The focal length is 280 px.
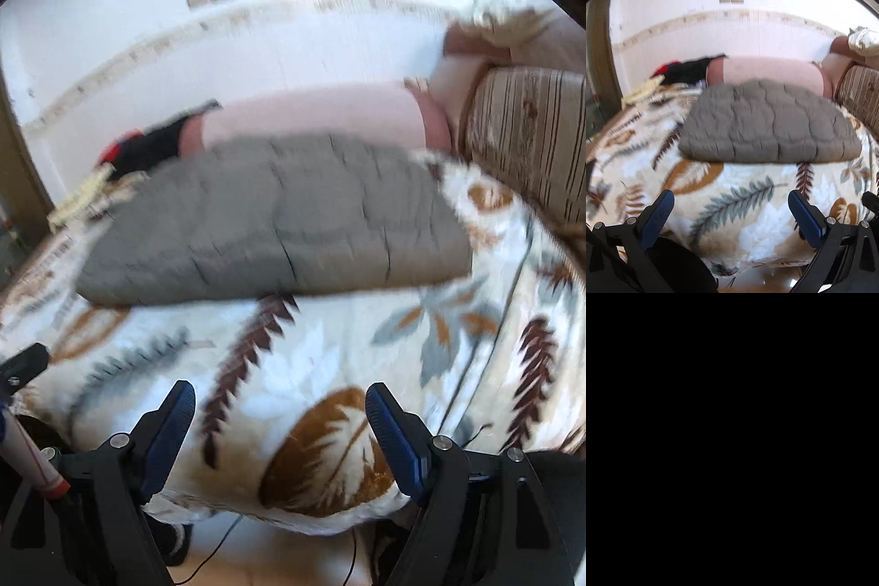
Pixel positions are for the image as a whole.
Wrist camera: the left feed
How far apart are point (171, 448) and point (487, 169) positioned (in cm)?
76.5

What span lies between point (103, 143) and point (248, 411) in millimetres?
1275

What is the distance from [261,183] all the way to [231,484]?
1.032 ft

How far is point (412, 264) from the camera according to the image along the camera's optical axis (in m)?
0.264

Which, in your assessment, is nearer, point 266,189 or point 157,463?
point 157,463

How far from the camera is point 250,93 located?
31.69 inches

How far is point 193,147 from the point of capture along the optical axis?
0.698 meters

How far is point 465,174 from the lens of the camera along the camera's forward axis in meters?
0.513

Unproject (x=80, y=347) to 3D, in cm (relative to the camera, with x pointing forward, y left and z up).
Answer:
(29.0, 28.7, -6.9)

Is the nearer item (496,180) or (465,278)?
(465,278)

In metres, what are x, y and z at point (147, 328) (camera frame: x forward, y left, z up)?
(0.301, 0.176, -0.040)

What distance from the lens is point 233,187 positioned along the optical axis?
0.314 m

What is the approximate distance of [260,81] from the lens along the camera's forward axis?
0.775 meters

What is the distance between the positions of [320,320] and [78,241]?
725 mm

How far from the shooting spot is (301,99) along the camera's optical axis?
25.39 inches

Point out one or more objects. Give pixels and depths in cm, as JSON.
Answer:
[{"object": "blanket", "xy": [330, 352], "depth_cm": 24.7}]

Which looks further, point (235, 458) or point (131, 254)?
point (131, 254)

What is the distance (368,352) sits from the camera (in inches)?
9.48
